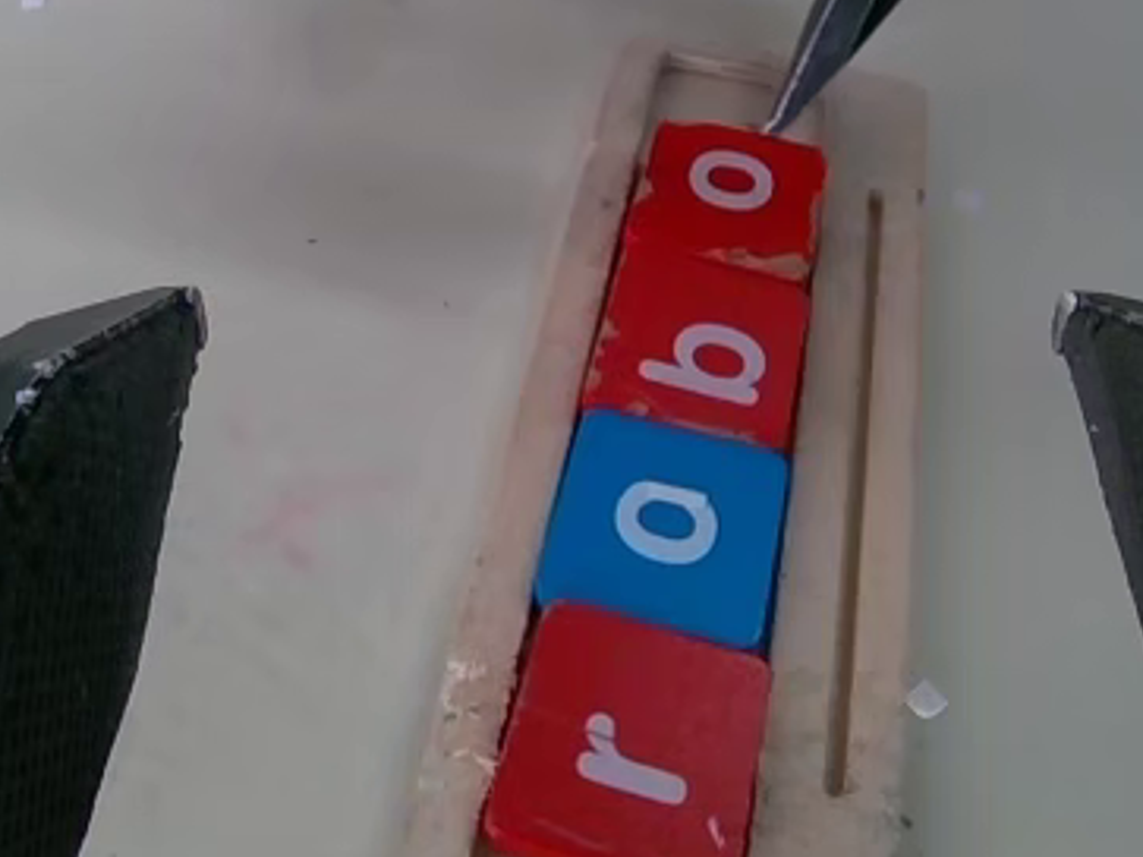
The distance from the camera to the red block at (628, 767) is 6.0 inches.
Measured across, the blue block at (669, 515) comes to 1.3 inches.
